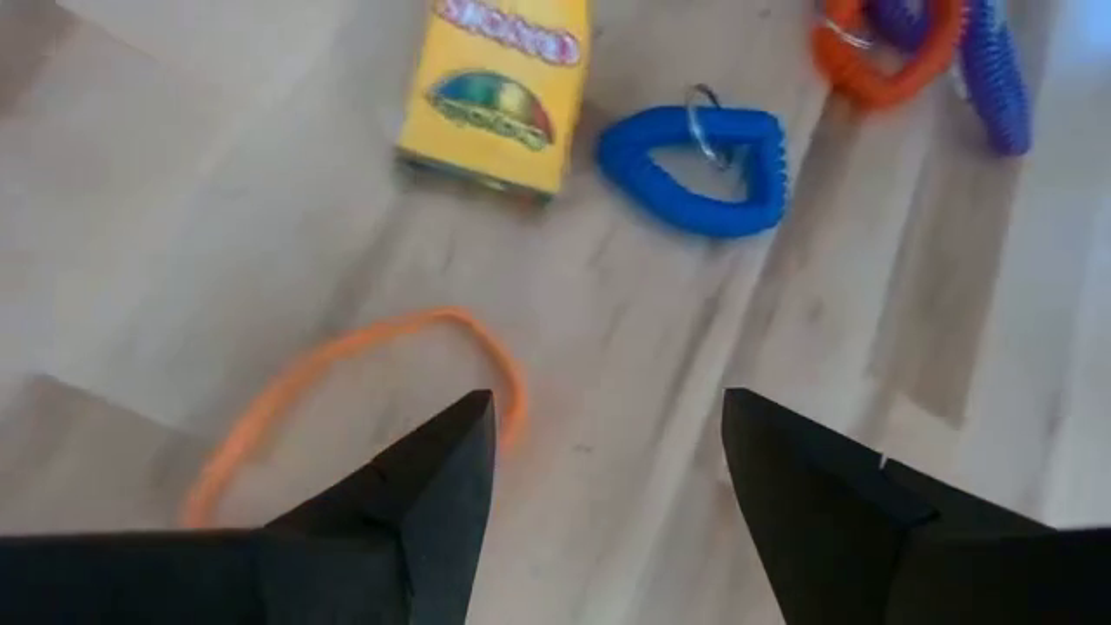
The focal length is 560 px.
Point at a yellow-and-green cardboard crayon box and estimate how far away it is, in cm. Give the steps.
Location: (495, 96)
Opposite edges: (417, 69), (581, 102)
Apparent size = sqrt((581 - 417)^2 + (102 - 69)^2) = 167 px
Physical size ≈ 3.8 cm
Depth = focal length * physical size / apparent size = 560 * 3.8 / 167 = 12.7 cm
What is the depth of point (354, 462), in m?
0.118
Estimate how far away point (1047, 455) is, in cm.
18.8
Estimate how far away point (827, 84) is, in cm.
18.2
